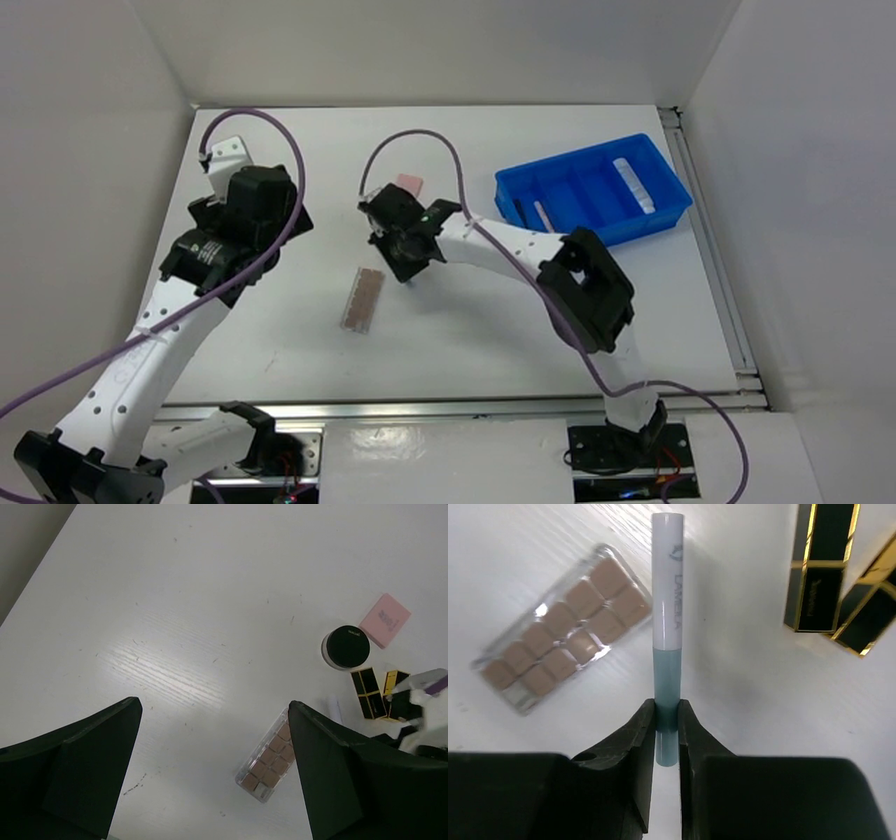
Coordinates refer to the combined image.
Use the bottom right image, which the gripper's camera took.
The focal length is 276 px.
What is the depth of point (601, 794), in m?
0.051
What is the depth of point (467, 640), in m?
0.192
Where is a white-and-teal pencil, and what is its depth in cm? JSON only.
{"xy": [665, 609], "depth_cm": 11.6}
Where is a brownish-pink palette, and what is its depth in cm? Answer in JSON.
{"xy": [563, 637], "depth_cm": 17.6}
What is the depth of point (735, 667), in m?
0.187
